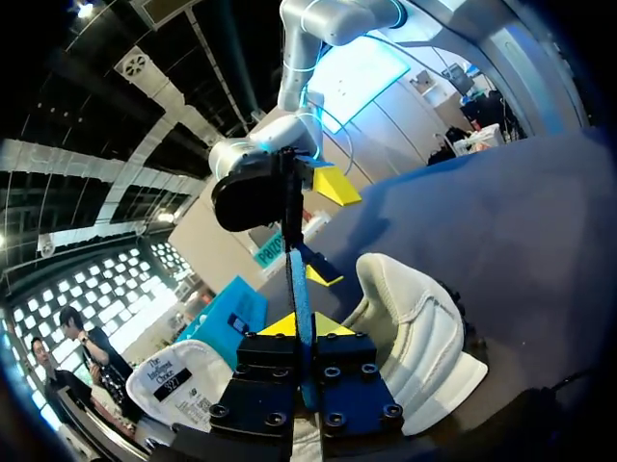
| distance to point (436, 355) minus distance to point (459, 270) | -0.3 ft. |
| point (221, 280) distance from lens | 8.0 ft. |
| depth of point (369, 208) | 2.1 ft. |
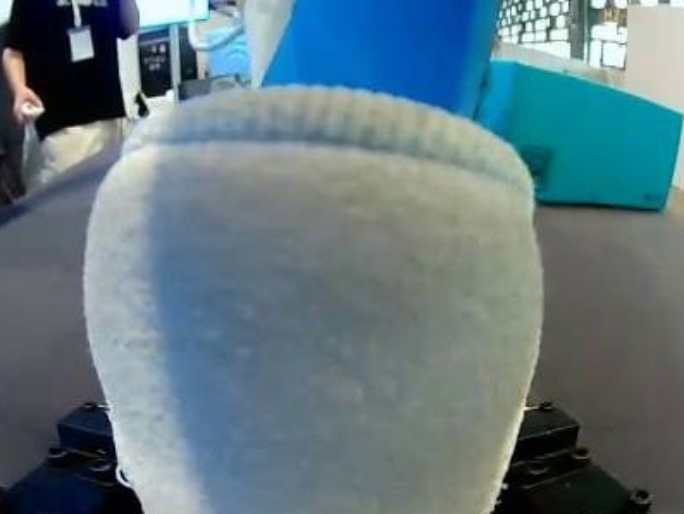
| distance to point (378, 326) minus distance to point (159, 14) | -4.3 ft. |
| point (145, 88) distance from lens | 11.5 ft. |
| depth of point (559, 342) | 0.6 ft. |
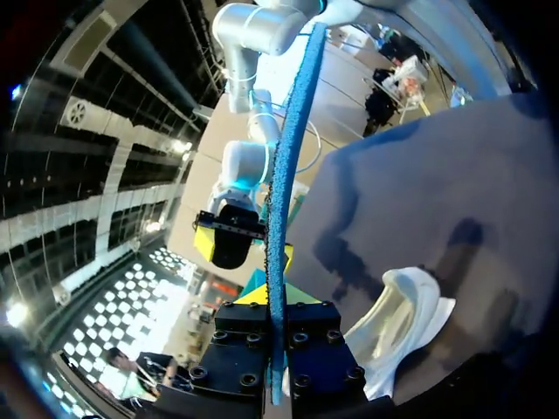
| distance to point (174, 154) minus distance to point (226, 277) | 11.4 ft. |
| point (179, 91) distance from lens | 13.5 ft. |
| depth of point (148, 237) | 21.5 ft. |
